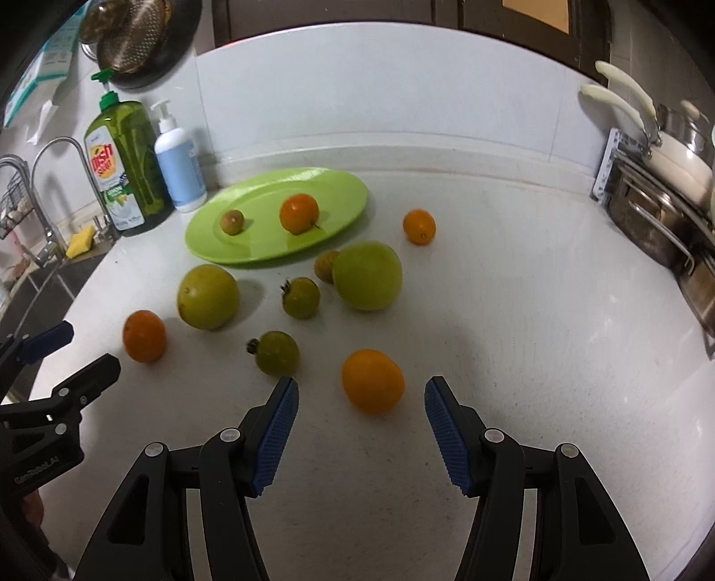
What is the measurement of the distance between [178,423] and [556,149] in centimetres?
62.7

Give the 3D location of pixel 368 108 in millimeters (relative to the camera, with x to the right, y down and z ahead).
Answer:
(10, -291, 327)

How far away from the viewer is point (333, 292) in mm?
218

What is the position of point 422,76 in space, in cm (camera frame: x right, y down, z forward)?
(8.8, -33.1, 28.4)

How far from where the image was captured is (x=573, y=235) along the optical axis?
0.922 feet

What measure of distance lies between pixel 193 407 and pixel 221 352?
4.7cm

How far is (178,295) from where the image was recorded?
6.59 inches

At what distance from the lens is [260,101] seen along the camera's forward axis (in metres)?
0.307

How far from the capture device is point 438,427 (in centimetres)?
9.4

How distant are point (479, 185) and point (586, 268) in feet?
0.677

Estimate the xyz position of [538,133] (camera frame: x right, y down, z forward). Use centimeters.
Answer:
(30.2, -29.6, 32.6)

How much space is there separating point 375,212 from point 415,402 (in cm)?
22.2

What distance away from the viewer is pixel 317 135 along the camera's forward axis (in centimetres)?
35.9

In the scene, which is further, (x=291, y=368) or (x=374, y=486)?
(x=291, y=368)

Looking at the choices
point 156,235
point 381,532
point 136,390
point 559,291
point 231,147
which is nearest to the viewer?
point 381,532

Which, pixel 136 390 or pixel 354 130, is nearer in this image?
pixel 136 390

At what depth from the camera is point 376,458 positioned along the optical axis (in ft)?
0.438

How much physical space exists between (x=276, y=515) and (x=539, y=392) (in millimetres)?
178

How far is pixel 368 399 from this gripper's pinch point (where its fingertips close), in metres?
0.014

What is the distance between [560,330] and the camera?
0.184 m

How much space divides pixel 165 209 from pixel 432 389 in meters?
0.454

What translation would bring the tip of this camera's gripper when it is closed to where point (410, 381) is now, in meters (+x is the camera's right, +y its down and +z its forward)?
(0.030, 0.010, 0.036)

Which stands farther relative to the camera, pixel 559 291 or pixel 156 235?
pixel 156 235

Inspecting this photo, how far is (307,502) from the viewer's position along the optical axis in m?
0.117

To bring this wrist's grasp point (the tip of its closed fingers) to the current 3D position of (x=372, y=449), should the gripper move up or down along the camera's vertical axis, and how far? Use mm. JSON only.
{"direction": "down", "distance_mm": 41}

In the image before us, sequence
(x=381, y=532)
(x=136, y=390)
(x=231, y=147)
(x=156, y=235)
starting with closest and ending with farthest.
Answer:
(x=381, y=532)
(x=136, y=390)
(x=156, y=235)
(x=231, y=147)

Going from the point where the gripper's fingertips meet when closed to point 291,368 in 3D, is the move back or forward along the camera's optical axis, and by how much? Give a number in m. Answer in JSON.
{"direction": "forward", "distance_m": 0.031}
